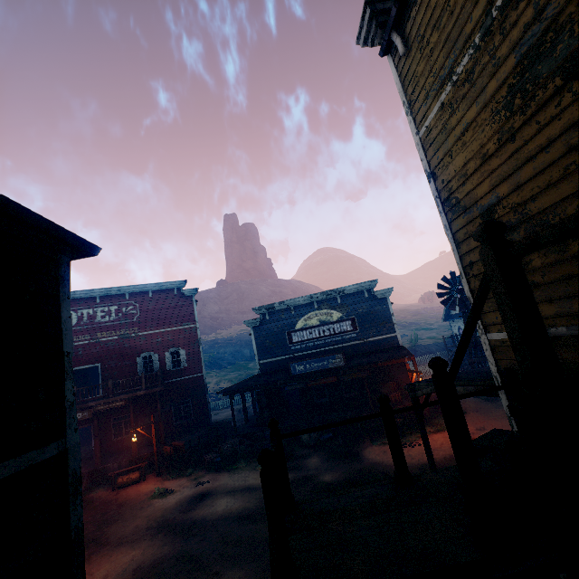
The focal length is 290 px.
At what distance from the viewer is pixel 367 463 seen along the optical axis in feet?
41.6

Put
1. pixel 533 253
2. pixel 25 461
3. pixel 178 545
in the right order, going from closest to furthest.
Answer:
pixel 25 461 → pixel 533 253 → pixel 178 545

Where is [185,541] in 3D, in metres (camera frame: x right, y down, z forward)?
(-3.52, 8.48, 9.74)

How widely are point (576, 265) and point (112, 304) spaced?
25.8 metres

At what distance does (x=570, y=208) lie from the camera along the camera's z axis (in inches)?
126

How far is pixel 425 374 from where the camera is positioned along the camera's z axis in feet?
98.2

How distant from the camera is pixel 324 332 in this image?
20297 mm

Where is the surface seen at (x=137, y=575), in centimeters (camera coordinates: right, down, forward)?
(-448, 842, 852)

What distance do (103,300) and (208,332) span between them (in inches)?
2001

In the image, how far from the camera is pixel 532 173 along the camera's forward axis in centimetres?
356

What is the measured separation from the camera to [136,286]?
912 inches

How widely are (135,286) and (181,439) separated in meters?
12.2

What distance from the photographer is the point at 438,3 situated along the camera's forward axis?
4.55 metres

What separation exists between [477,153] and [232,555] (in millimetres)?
11634

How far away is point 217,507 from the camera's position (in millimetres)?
11602

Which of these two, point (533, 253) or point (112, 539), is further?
point (112, 539)

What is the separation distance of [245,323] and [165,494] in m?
10.7

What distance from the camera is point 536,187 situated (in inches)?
140

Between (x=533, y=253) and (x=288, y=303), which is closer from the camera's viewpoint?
(x=533, y=253)

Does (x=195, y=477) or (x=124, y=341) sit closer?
(x=195, y=477)

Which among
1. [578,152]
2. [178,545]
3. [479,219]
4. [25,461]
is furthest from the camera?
[178,545]

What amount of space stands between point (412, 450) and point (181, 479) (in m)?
11.8

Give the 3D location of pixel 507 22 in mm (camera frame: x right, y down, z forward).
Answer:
(2633, -3236, 3504)
